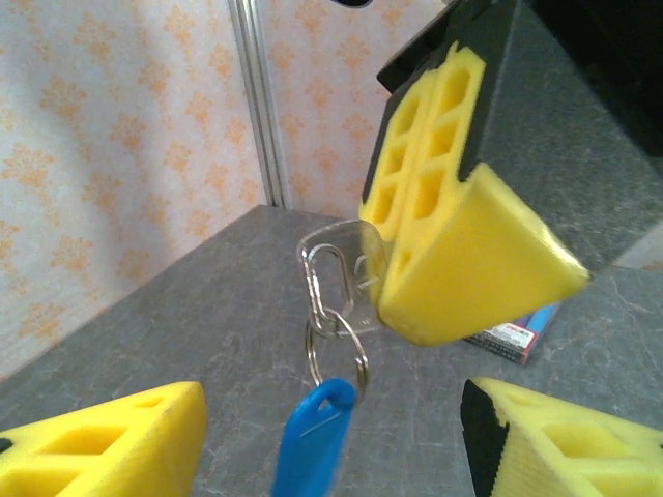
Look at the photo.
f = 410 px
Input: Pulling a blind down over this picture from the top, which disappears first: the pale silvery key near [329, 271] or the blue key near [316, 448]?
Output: The pale silvery key
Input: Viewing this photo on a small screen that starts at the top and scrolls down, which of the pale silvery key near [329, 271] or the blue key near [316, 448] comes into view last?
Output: The blue key
